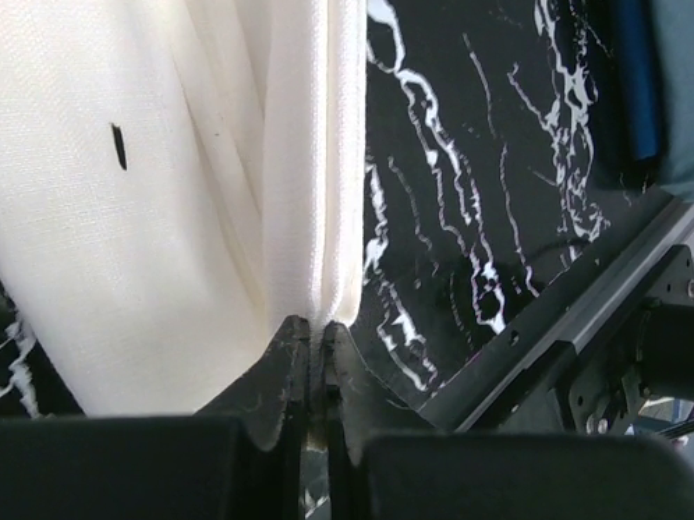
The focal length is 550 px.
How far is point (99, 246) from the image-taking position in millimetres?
162

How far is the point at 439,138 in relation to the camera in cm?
26.1

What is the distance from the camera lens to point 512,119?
11.71 inches

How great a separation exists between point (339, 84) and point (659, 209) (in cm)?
37.1

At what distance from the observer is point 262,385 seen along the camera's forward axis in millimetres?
97

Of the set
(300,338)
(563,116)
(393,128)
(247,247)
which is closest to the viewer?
(300,338)

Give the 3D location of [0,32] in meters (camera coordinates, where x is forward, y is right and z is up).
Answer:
(0.145, -0.095, 0.063)

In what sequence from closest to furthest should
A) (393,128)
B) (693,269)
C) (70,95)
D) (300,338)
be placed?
(300,338)
(70,95)
(393,128)
(693,269)

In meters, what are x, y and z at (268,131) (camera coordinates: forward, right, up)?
(0.146, -0.021, 0.034)

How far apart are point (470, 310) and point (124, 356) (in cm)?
17.1

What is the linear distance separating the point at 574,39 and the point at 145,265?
0.298 m

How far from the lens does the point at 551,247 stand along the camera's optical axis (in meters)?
0.323

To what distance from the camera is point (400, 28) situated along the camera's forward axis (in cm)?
24.4

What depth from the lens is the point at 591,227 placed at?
352 mm

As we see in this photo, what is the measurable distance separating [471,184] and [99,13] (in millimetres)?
183

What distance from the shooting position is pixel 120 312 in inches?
6.51

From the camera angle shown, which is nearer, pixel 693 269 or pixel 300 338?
pixel 300 338

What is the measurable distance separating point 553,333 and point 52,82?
0.303 meters

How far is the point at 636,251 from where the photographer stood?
39.6 centimetres

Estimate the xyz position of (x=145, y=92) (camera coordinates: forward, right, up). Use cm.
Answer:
(16.7, -6.3, 5.2)

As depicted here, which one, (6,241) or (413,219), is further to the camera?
(413,219)

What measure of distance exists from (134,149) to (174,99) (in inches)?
0.82

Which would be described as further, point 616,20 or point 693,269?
point 693,269
